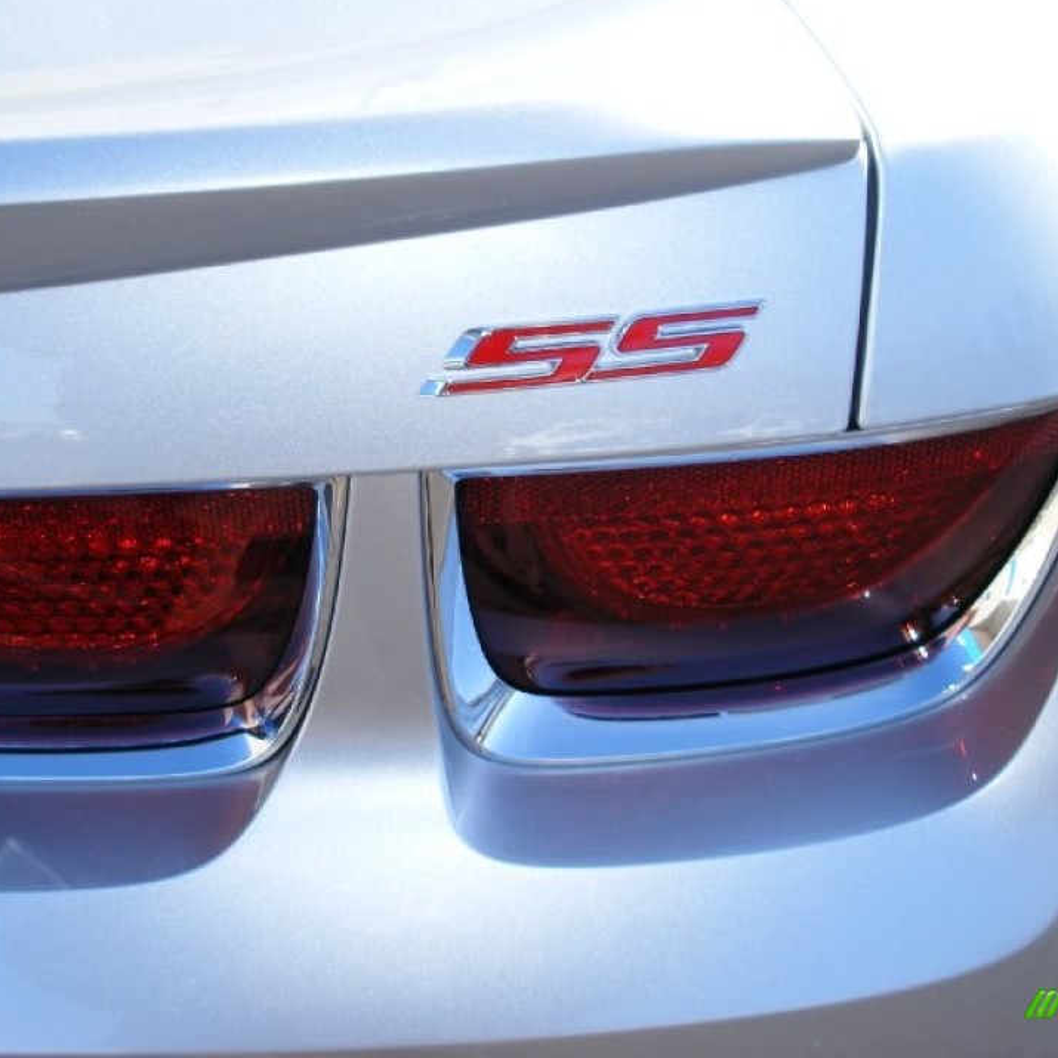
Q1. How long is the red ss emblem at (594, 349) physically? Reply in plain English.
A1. My estimate is 4.3 inches.

